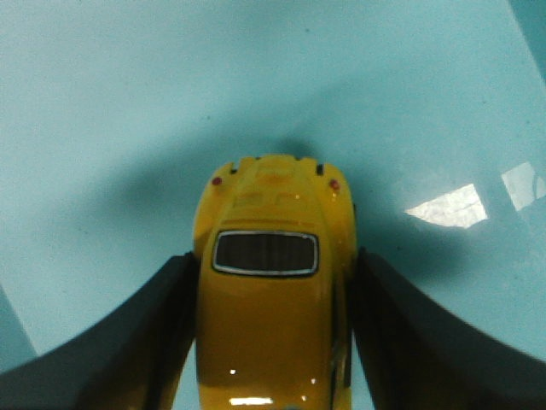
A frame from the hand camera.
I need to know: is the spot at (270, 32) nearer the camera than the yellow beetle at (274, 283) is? no
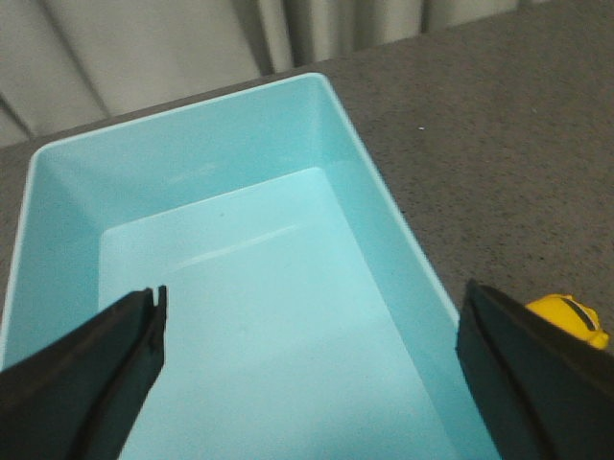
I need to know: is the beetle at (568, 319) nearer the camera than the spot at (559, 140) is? yes
